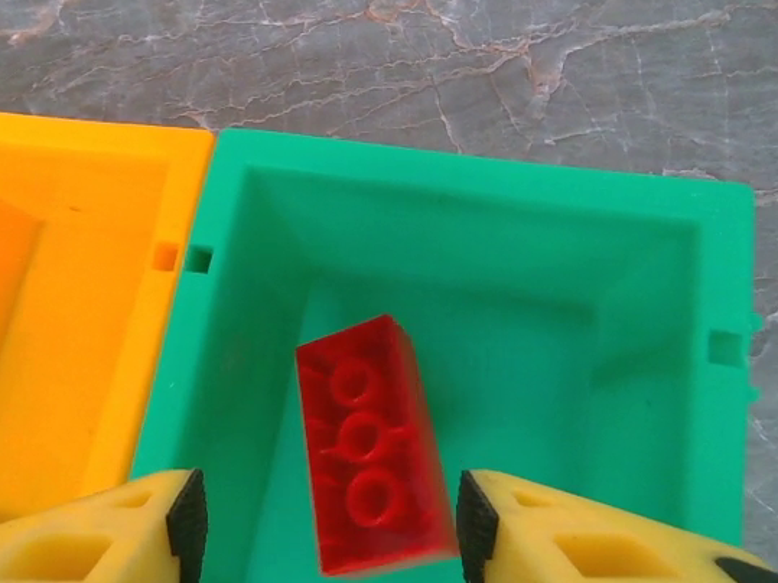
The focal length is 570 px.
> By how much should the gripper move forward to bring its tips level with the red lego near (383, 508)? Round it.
Approximately 0.04 m.
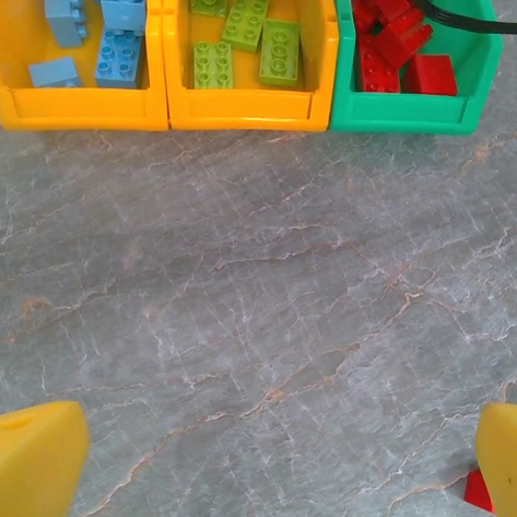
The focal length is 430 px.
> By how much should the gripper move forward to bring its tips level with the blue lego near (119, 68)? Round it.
Approximately 0.30 m.
